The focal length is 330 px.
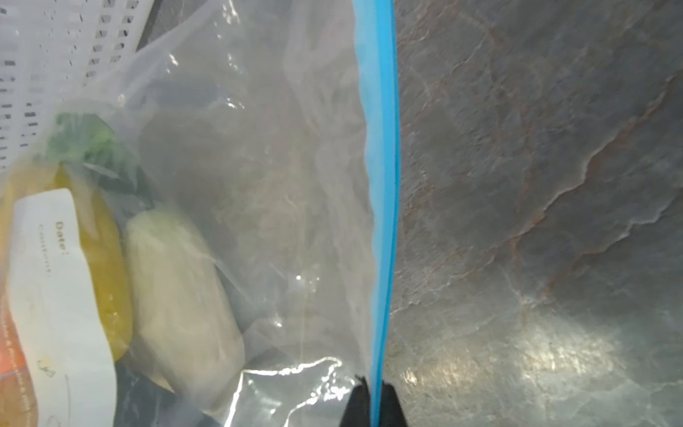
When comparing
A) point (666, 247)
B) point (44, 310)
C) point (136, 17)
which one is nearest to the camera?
point (666, 247)

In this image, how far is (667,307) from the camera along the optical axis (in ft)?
0.303

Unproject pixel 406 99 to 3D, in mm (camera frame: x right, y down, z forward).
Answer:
(27, -44, 134)

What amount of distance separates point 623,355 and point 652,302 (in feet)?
0.065

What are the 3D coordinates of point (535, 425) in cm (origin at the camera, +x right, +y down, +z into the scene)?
(7.6, 7.8, 12.3)

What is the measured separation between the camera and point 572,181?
103 millimetres

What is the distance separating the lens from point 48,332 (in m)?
0.170

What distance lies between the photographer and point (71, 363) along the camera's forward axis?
0.548ft

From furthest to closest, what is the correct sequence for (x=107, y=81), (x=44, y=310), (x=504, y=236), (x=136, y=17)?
(x=107, y=81), (x=136, y=17), (x=44, y=310), (x=504, y=236)

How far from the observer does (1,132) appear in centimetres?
22.3

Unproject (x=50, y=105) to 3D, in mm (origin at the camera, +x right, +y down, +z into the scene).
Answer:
(-183, -65, 230)

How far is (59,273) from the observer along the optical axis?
174 millimetres

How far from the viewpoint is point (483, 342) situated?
0.428 feet

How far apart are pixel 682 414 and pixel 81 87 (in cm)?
33.9

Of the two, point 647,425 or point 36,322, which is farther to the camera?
point 36,322

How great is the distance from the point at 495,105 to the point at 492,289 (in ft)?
0.214

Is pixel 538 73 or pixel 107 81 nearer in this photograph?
pixel 538 73

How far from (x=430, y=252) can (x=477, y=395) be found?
0.060m

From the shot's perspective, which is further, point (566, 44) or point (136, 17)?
point (136, 17)

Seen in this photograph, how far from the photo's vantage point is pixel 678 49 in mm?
82

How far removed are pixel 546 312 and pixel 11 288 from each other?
24.2 centimetres

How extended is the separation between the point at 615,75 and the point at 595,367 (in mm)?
90

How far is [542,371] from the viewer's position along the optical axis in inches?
4.64
